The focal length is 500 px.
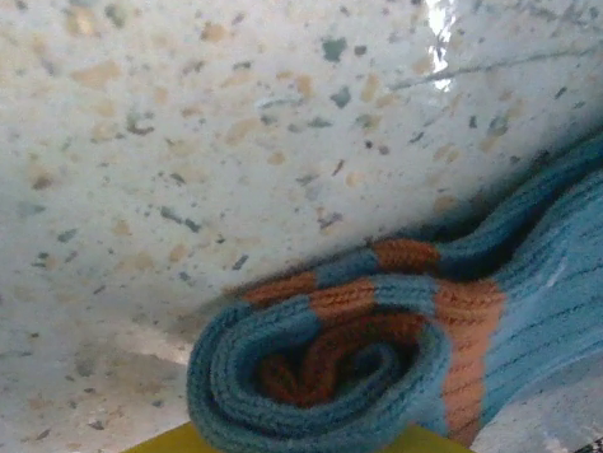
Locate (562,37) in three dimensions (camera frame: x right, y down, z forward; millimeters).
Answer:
(33, -24, 64)

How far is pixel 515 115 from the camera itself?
0.071 meters

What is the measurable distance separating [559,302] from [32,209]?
90 mm

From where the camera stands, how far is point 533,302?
0.082m

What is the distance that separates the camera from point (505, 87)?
2.60 inches

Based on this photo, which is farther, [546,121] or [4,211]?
[546,121]

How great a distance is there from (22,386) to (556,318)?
9.6 centimetres

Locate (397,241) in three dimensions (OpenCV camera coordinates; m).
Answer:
(0.015, 0.002, 0.078)

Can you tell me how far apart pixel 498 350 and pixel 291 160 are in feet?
0.187

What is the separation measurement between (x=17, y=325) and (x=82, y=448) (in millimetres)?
39

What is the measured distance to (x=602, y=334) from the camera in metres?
0.111

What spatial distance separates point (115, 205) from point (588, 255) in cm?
7.8

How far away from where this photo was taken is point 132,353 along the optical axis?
75 mm

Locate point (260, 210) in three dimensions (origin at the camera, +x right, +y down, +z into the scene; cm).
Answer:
(-0.5, -0.2, 6.5)

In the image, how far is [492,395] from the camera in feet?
0.334

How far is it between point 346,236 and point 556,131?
3.6cm

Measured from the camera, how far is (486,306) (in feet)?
0.248

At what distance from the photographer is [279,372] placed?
7.5 cm

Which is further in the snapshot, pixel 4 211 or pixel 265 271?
pixel 265 271

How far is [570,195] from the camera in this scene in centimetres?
7.7
